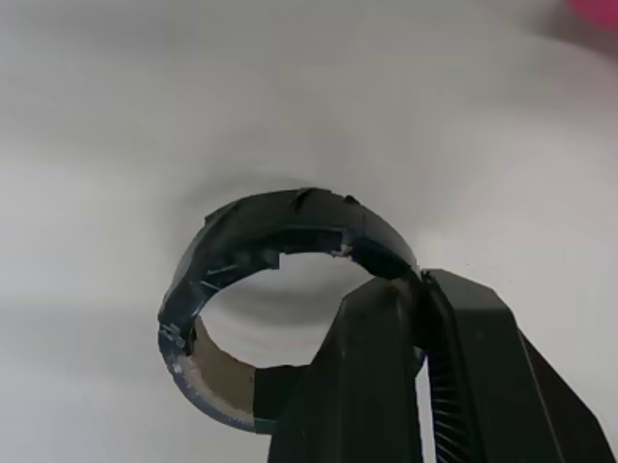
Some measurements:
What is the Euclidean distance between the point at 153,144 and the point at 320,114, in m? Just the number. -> 0.029
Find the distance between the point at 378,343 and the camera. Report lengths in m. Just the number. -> 0.071
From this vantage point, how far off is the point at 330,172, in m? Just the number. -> 0.108
